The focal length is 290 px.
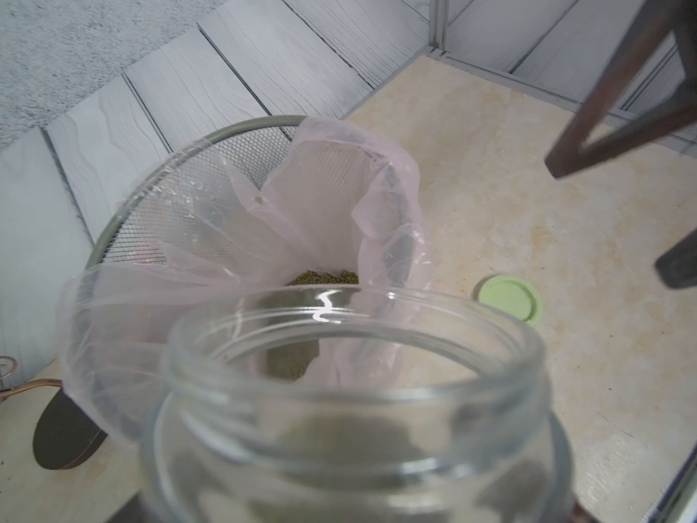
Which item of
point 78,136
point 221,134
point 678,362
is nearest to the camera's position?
point 221,134

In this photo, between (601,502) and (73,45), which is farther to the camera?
(73,45)

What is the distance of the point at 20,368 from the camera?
0.469m

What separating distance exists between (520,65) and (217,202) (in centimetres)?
70.1

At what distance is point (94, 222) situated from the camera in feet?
1.484

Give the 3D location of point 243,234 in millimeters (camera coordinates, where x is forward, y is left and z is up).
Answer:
(336, 122, 28)

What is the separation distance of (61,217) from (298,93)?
434mm

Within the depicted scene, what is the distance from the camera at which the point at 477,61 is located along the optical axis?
698 mm

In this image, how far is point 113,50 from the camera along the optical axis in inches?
15.19

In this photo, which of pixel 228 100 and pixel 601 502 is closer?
pixel 601 502

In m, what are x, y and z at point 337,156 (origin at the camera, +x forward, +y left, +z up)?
(0.233, 0.008, 0.076)

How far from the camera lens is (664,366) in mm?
345

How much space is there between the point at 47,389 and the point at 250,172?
518mm

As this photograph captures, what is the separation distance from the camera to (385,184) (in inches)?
7.71

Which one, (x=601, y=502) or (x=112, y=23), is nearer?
(x=601, y=502)

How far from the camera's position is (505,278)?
1.382 ft

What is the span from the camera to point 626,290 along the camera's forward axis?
39.1 cm

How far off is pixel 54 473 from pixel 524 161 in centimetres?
85.9

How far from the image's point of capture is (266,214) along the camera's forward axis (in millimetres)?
314

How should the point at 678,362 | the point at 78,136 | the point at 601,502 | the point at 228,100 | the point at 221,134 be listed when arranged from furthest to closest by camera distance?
the point at 228,100
the point at 78,136
the point at 678,362
the point at 601,502
the point at 221,134

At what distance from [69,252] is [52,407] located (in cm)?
22.6

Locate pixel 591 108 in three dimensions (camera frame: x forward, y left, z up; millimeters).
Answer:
(135, -106, 63)

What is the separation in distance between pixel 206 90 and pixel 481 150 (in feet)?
1.566
